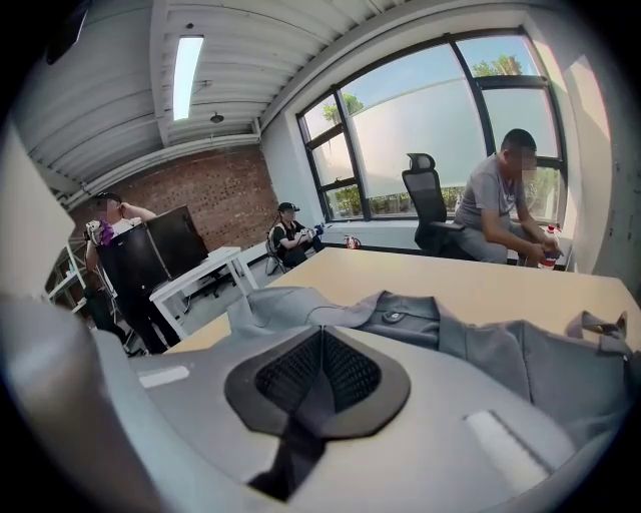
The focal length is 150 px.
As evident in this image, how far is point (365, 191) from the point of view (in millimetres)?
2110

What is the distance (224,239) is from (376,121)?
10.296ft

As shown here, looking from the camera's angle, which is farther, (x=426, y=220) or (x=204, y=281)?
(x=204, y=281)

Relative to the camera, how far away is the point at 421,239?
1.116 m

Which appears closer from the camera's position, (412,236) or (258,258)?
(412,236)

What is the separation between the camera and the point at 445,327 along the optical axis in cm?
15.8

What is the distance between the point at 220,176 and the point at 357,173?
8.185 feet

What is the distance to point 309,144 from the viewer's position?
230.7cm

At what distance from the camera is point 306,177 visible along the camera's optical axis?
2.482 metres

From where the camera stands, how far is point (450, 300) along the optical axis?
217mm

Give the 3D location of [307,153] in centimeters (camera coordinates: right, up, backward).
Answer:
(-30.5, 175.3, -239.0)

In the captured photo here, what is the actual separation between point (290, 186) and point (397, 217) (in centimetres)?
199.8

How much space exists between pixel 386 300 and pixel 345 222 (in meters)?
2.380

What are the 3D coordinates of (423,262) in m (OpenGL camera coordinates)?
(0.249, -0.024, -0.345)

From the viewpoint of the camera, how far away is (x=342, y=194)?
2447 mm

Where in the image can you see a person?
(500,206)

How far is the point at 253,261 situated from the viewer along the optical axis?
3.009 metres

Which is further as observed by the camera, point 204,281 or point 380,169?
point 204,281
